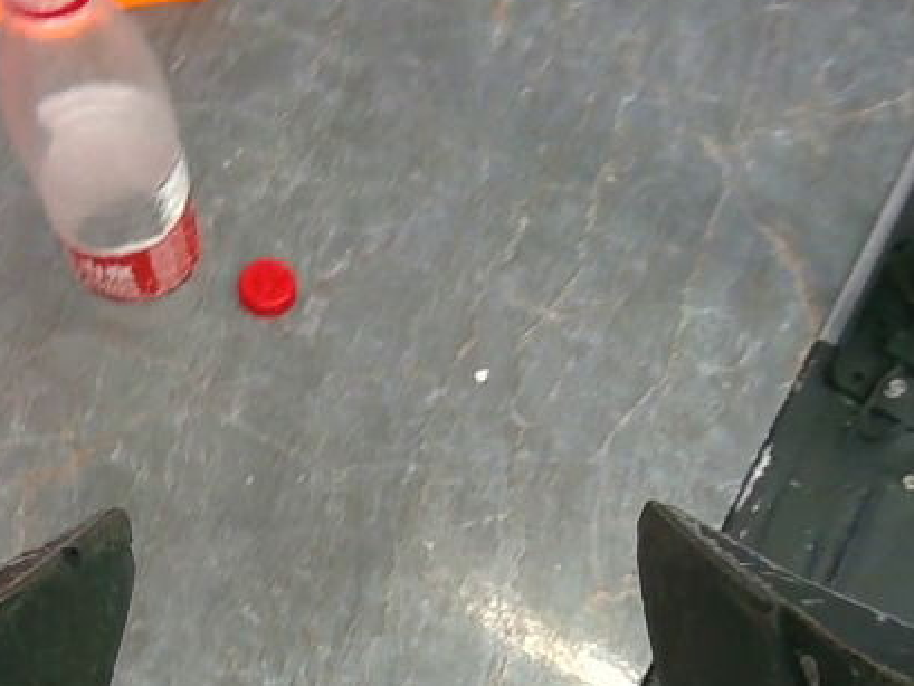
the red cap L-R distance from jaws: left by 67mm
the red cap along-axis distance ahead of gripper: 280mm
